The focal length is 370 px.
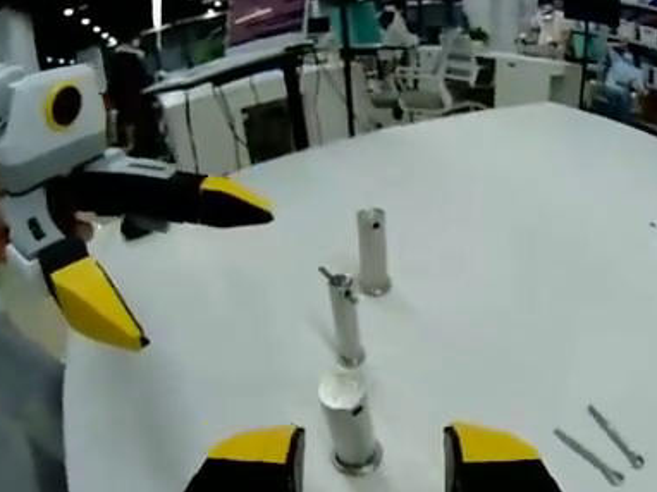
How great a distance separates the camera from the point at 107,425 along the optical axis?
191 mm

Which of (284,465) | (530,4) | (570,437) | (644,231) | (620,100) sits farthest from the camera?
(530,4)

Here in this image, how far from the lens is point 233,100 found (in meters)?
1.921

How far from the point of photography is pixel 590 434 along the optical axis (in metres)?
0.143

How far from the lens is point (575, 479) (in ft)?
0.409

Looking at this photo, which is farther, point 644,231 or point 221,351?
point 644,231

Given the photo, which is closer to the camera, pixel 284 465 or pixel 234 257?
pixel 284 465

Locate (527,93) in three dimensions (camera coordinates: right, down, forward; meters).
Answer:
(1.836, -1.484, 2.872)

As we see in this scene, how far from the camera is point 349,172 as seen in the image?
19.37 inches

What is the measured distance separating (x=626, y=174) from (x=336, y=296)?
1.776 ft

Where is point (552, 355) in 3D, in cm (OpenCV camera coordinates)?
(14.5, 7.0, 19.6)

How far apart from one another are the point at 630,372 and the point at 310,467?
21.0 centimetres

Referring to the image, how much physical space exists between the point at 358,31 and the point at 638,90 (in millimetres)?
3715

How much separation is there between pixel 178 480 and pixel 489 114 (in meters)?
0.845

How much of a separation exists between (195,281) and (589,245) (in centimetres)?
37.8

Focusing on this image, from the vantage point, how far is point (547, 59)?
125.94 inches

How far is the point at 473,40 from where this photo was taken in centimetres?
343.0

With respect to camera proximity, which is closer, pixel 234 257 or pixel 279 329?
pixel 279 329

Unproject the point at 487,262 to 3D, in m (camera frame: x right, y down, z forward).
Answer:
(0.135, 0.013, 0.289)

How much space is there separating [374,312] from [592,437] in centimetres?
17.1

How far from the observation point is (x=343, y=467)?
157mm

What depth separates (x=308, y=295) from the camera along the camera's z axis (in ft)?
0.934

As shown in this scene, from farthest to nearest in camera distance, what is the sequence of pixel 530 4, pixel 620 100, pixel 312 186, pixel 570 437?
pixel 530 4, pixel 620 100, pixel 312 186, pixel 570 437
